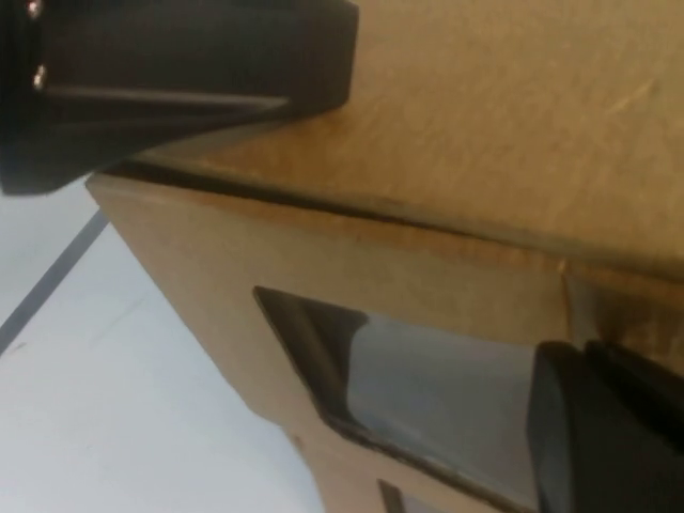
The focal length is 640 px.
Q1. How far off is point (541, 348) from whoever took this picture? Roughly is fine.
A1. 11 centimeters

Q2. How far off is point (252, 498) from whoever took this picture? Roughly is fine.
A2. 42 centimeters

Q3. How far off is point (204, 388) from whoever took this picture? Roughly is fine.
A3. 50 centimeters

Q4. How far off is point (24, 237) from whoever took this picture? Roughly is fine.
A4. 72 centimeters

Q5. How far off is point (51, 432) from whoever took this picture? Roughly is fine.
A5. 51 centimeters

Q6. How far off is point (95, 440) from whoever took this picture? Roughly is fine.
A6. 49 centimeters

